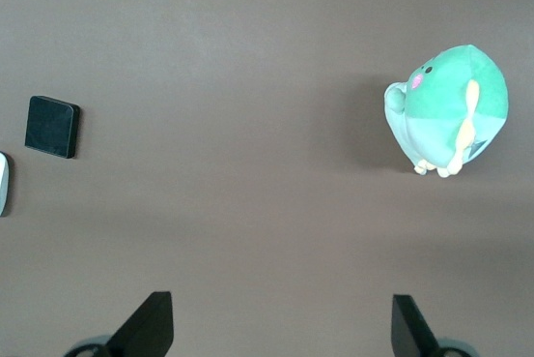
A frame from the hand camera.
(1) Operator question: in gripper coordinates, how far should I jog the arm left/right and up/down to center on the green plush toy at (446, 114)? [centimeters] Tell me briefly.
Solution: It's 14.6 cm right and 8.7 cm up.
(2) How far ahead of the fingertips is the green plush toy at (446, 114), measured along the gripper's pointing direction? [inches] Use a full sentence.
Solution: The approach-axis offset between the TCP and the green plush toy at (446, 114) is 8.3 in.
